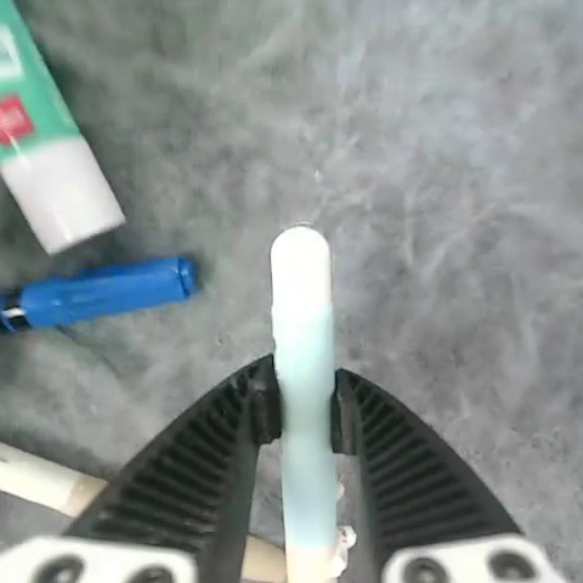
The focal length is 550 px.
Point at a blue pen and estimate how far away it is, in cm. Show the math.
Position in the image: (97, 295)
Edge pixels: (72, 276), (82, 320)
Apparent span = √((82 − 72)² + (320 − 276)²) = 45 px
Physical span ≈ 1.1 cm
Depth = focal length × physical span ÷ apparent span = 550 × 1.1 ÷ 45 = 13.4 cm
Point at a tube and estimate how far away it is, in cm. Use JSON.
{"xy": [29, 132], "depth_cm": 11.9}
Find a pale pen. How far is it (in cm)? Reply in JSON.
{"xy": [304, 305], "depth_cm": 10.8}
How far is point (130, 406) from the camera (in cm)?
14.8
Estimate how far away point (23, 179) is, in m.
0.12
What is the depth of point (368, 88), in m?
0.14
